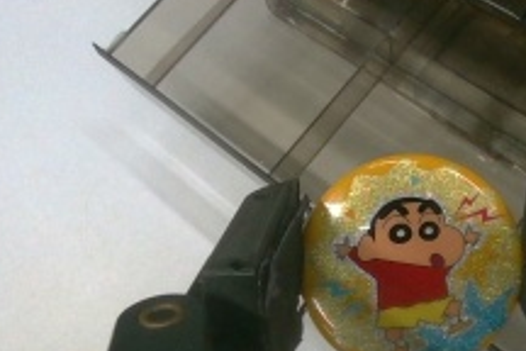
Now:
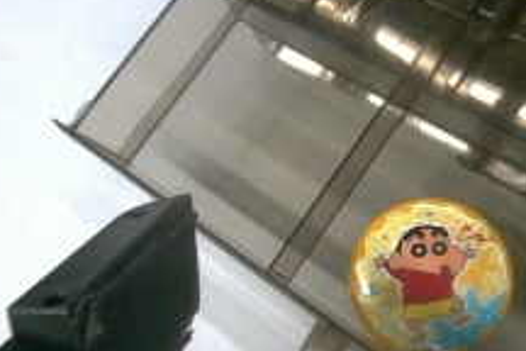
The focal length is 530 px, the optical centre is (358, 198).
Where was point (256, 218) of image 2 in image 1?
[254, 154]
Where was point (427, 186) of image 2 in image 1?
[405, 138]
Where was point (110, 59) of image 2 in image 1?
[132, 10]
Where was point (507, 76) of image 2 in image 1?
[481, 52]
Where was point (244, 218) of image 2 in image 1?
[244, 153]
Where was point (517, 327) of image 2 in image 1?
hidden
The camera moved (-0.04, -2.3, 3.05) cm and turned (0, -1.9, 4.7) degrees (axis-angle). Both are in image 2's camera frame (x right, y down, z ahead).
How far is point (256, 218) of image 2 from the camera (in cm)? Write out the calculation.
Same point in image 1: (254, 154)
Lens distortion: small
Without the rotation = (254, 154) rotated by (0, 1.9, -4.7) degrees = (269, 162)
Parallax in y = 162 − 218 = -56 px
Pixels from centre = 162 − 198 = -36 px
Depth = (focal length × move down − pixels from centre × move ahead) ÷ parallax = (530 × (-2.3) − (-36) × 3.05) ÷ (-56) = (-1219 − (-109.8)) ÷ (-56) = -1109.2 ÷ (-56) = 19.8 cm
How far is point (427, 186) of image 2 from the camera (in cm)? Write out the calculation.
Same point in image 1: (405, 138)
Lens distortion: small
Without the rotation = (405, 138) rotated by (0, 1.9, -4.7) degrees = (418, 133)
Parallax in y = 133 − 186 = -53 px
Pixels from centre = 133 − 198 = -65 px
Depth = (focal length × move down − pixels from centre × move ahead) ÷ parallax = (530 × (-2.3) − (-65) × 3.05) ÷ (-53) = (-1219 − (-198.25)) ÷ (-53) = -1020.75 ÷ (-53) = 19.3 cm
